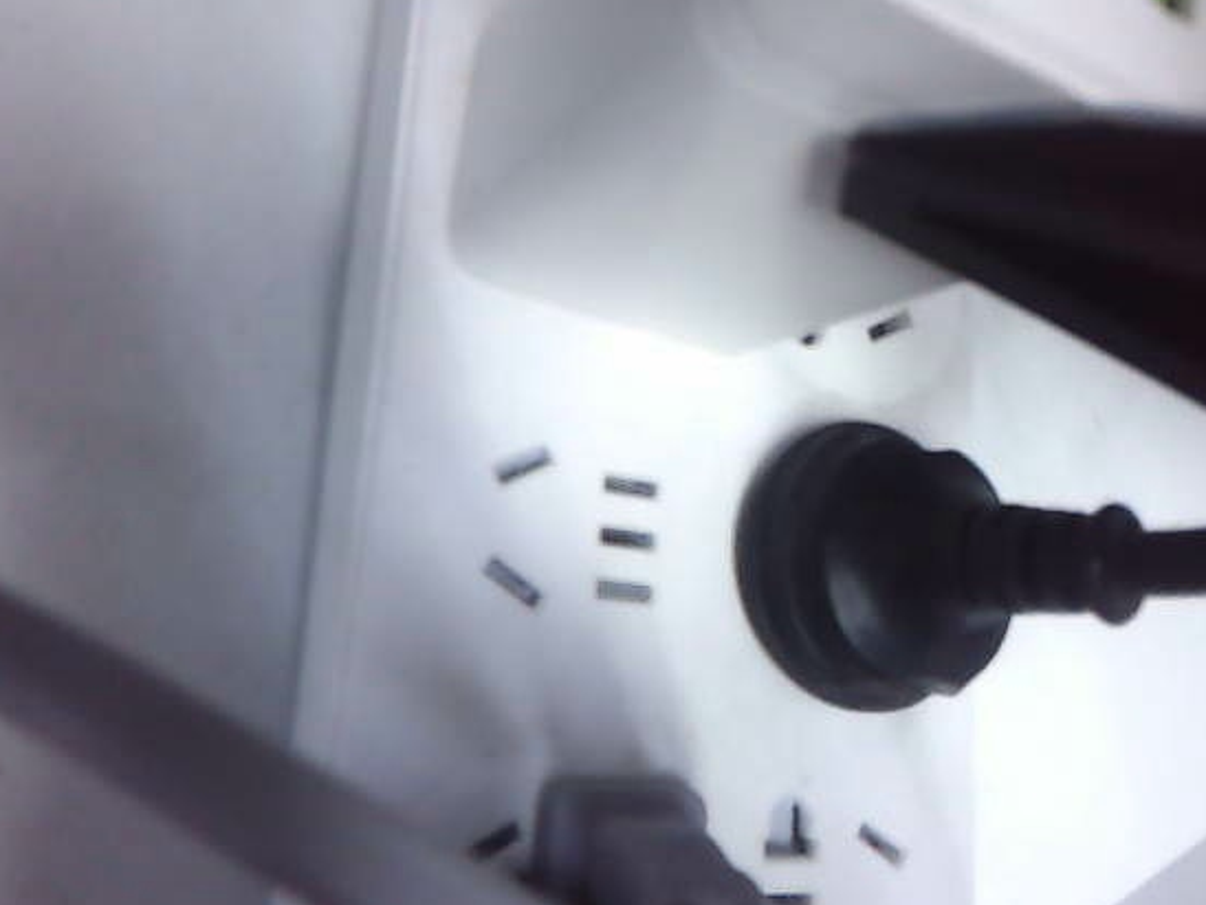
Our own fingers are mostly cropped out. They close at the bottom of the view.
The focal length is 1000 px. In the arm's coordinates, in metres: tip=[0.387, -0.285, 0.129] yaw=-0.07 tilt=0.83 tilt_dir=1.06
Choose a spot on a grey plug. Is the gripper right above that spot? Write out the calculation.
Grey plug: at (645, 875)
Where the gripper would land: (466, 863)
Offset right in the picture ≈ 0.013 m
Offset up in the picture ≈ 0.000 m
Picture right, in the arm's axes = (cos(yaw), sin(yaw)) = (cos(-0.07), sin(-0.07)) = (0.998, -0.070)
Picture up, in the arm's axes = (-sin(yaw), cos(yaw)) = (0.070, 0.998)
Move = offset right × picture right + offset up × picture up = 0.013 × (0.998, -0.070) + 0.000 × (0.070, 0.998) = (0.013, -0.001) m
Target = tip + move = (0.387, -0.285) + (0.013, -0.001) = (0.400, -0.286) m
Distance to move = √(0.013² + (-0.001)²) = 0.013 m
Lined up (within 0.02 m)? 0.013 < 0.02, so yes
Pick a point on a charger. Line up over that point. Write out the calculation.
Charger: at (645, 168)
Where the gripper would land: (466, 863)
Offset right in the picture ≈ 0.000 m
Offset up in the picture ≈ 0.060 m
Picture right, in the arm's axes = (cos(yaw), sin(yaw)) = (cos(-0.07), sin(-0.07)) = (0.998, -0.070)
Picture up, in the arm's axes = (-sin(yaw), cos(yaw)) = (0.070, 0.998)
Move = offset right × picture right + offset up × picture up = 0.000 × (0.998, -0.070) + 0.060 × (0.070, 0.998) = (0.004, 0.060) m
Target = tip + move = (0.387, -0.285) + (0.004, 0.060) = (0.391, -0.225) m
Distance to move = √(0.004² + 0.060²) = 0.060 m
Already lined up (within 0.02 m)? 0.060 ≥ 0.02, so no
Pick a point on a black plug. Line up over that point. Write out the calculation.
Black plug: at (876, 571)
Where the gripper would land: (466, 863)
Offset right in the picture ≈ 0.043 m
Offset up in the picture ≈ 0.032 m
Picture right, in the arm's axes = (cos(yaw), sin(yaw)) = (cos(-0.07), sin(-0.07)) = (0.998, -0.070)
Picture up, in the arm's axes = (-sin(yaw), cos(yaw)) = (0.070, 0.998)
Move = offset right × picture right + offset up × picture up = 0.043 × (0.998, -0.070) + 0.032 × (0.070, 0.998) = (0.045, 0.029) m
Target = tip + move = (0.387, -0.285) + (0.045, 0.029) = (0.432, -0.256) m
Distance to move = √(0.045² + 0.029²) = 0.054 m
Already lined up (within 0.02 m)? 0.054 ≥ 0.02, so no
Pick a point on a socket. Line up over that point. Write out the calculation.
Socket: at (626, 540)
Where the gripper would land: (466, 863)
Offset right in the picture ≈ 0.017 m
Offset up in the picture ≈ 0.034 m
Picture right, in the arm's axes = (cos(yaw), sin(yaw)) = (cos(-0.07), sin(-0.07)) = (0.998, -0.070)
Picture up, in the arm's axes = (-sin(yaw), cos(yaw)) = (0.070, 0.998)
Move = offset right × picture right + offset up × picture up = 0.017 × (0.998, -0.070) + 0.034 × (0.070, 0.998) = (0.019, 0.033) m
Target = tip + move = (0.387, -0.285) + (0.019, 0.033) = (0.406, -0.252) m
Distance to move = √(0.019² + 0.033²) = 0.038 m
Already lined up (within 0.02 m)? 0.038 ≥ 0.02, so no
